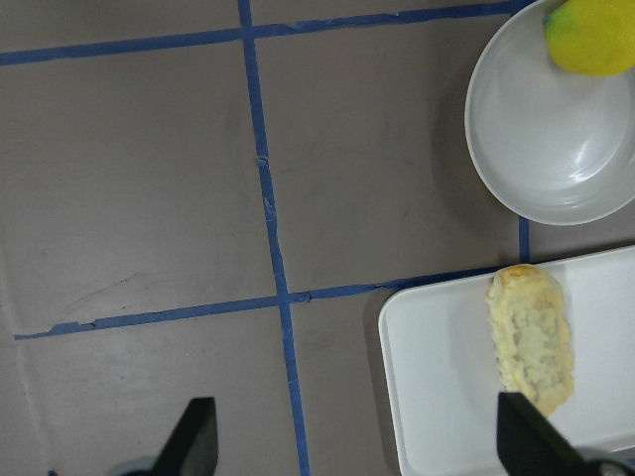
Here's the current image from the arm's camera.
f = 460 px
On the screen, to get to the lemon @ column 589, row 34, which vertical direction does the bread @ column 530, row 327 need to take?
up
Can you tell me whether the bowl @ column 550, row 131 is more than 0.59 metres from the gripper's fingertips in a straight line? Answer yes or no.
no
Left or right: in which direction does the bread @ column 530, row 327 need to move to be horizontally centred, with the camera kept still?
left
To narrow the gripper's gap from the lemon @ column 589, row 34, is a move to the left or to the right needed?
right
